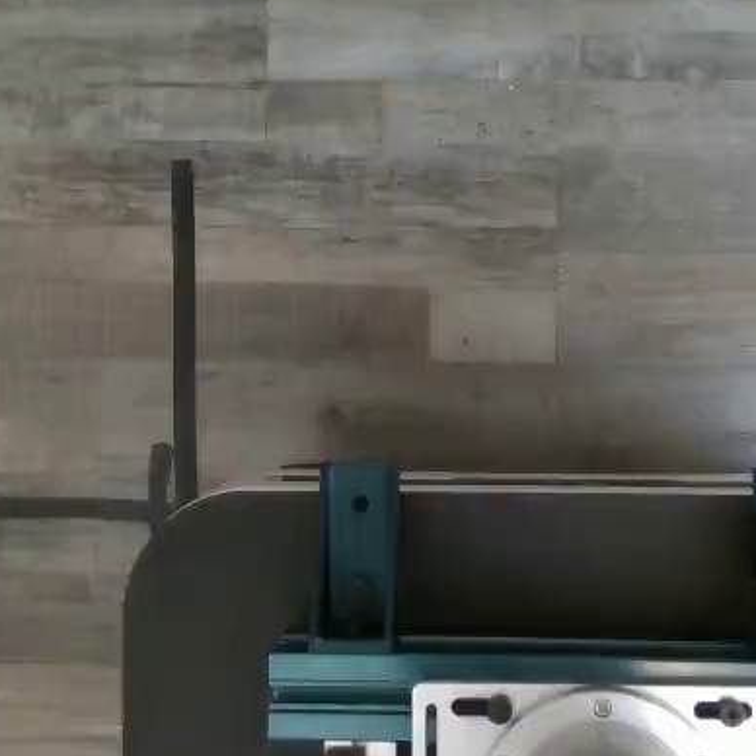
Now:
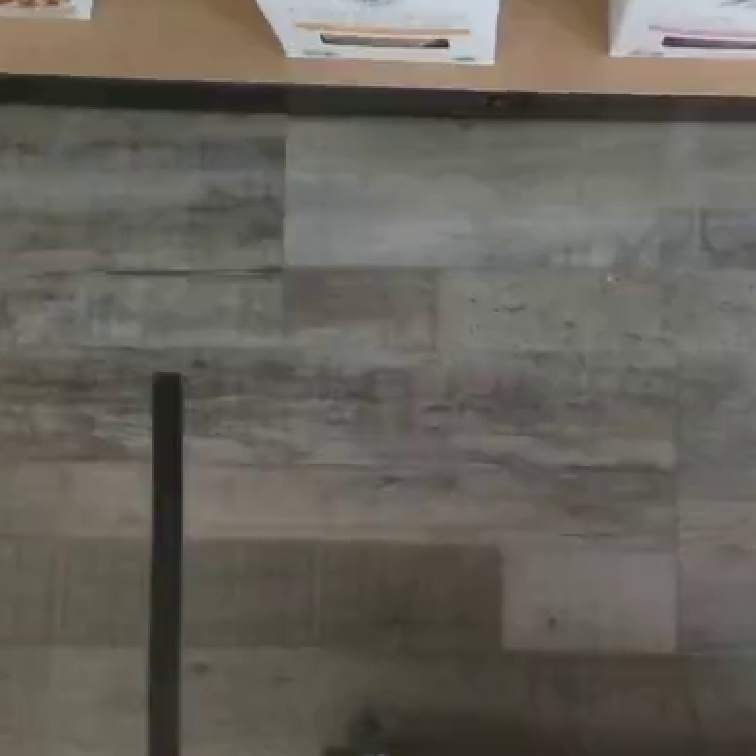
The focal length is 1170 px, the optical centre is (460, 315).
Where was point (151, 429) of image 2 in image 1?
[170, 202]
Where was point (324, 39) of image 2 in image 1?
out of view
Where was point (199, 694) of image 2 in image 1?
[210, 392]
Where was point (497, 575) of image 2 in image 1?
[426, 308]
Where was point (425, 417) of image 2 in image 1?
[373, 193]
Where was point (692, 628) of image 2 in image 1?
[566, 345]
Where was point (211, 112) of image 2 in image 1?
out of view
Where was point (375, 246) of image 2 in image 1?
[335, 64]
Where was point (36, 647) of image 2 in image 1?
[91, 359]
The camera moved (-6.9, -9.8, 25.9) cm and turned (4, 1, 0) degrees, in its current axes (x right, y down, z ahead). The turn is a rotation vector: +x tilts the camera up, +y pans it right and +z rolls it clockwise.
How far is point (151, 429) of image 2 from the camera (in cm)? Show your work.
Match in image 1: (170, 202)
Lens distortion: small
With the camera's turn undone = (170, 202) rotated by (-4, -1, 0) degrees = (150, 284)
Shift in y = 284 - 429 = -145 px
Pixels from centre = 284 - 315 = -31 px
Depth = (focal length × move down - pixels from centre × move ahead) / shift = (1170 × (-9.8) - (-31) × 25.9) / (-145) = (-11466 - (-802.9)) / (-145) = -10663.1 / (-145) = 73.5 cm
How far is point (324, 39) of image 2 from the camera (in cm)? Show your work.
Match in image 1: out of view, so can't triangulate
Estimated depth ≈ 64.1 cm
